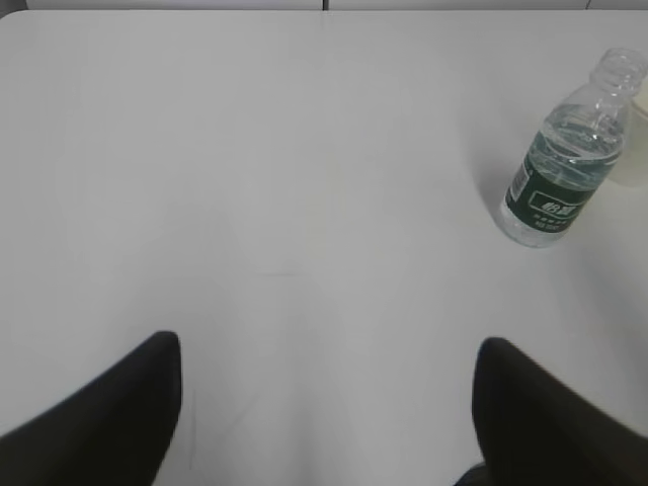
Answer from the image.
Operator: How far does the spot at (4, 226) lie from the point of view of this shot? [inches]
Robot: 16.8
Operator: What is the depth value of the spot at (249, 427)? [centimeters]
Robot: 32.9
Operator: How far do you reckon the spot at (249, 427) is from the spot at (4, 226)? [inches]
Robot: 10.9
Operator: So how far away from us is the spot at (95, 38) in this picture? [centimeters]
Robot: 61.0
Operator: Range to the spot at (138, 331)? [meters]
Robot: 0.370
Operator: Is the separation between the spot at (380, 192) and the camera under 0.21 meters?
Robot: no
